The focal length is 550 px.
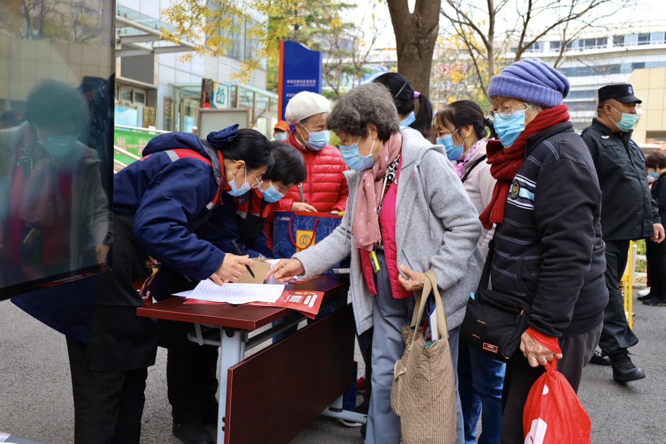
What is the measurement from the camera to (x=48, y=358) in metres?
4.21

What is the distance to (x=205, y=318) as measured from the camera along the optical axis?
78.5 inches

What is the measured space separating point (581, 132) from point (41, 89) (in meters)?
3.73

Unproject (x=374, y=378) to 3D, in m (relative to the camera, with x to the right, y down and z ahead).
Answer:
(0.18, 0.68, 2.41)

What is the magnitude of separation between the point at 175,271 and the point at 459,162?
1895mm

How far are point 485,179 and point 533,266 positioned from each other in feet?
3.06

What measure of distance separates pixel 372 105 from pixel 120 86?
18.3 meters

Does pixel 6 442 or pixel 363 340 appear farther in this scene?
pixel 363 340

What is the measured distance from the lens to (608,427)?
3.34 m

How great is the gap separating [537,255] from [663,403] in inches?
103

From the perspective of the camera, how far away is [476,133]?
3.25m

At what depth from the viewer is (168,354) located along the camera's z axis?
2910 mm

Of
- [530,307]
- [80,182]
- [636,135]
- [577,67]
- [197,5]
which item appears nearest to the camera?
[80,182]

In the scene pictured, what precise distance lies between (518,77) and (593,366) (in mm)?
3312

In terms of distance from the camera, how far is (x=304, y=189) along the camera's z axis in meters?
3.77

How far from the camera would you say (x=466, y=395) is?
9.48ft

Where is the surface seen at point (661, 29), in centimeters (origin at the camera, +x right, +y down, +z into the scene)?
(1925, -1129, 3231)

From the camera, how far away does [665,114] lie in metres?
32.6

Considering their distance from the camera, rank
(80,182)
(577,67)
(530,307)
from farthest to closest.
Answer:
(577,67), (530,307), (80,182)

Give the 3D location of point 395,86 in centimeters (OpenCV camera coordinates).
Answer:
(34, -74, 301)

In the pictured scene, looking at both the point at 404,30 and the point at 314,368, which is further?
the point at 404,30

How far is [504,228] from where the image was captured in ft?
6.60
